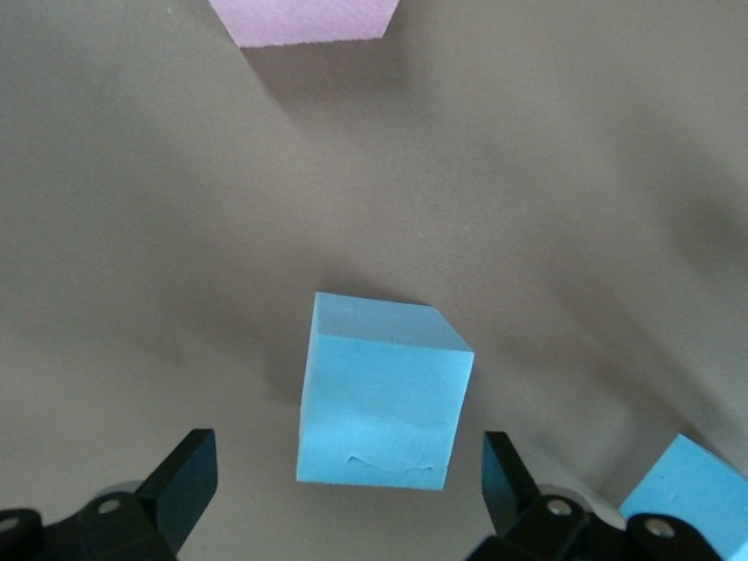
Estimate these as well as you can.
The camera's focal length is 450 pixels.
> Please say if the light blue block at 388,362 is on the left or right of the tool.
Right, judging by the image.
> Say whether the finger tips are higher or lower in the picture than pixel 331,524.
In the picture, the finger tips appear higher than pixel 331,524.
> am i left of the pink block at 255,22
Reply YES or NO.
NO
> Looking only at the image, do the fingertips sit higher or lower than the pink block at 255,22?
In the image, the fingertips appear lower than the pink block at 255,22.
